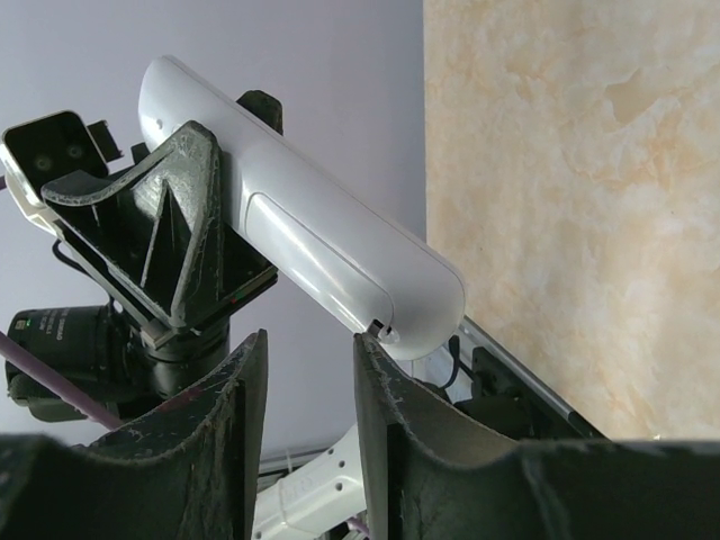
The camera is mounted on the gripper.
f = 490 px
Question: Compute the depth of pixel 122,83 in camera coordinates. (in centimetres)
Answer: 55.4 centimetres

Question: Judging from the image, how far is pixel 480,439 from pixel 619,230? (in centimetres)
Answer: 31.1 centimetres

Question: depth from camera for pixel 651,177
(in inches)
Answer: 12.1 inches

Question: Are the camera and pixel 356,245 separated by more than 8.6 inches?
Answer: nope

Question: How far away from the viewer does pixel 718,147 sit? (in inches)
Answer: 10.4 inches

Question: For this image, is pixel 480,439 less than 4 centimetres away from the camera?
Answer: nope

